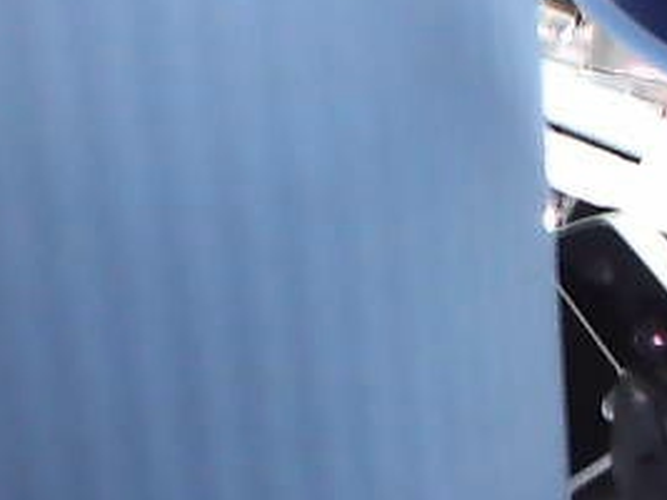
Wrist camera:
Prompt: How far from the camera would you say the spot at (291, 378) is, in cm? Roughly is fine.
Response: 7 centimeters

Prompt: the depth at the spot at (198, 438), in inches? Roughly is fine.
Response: 3 inches

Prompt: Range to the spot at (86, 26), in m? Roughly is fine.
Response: 0.06 meters

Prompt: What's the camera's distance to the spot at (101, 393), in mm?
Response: 72 millimeters

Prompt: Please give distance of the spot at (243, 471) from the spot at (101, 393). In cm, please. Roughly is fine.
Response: 1 centimeter

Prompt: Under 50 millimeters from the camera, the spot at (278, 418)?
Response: no

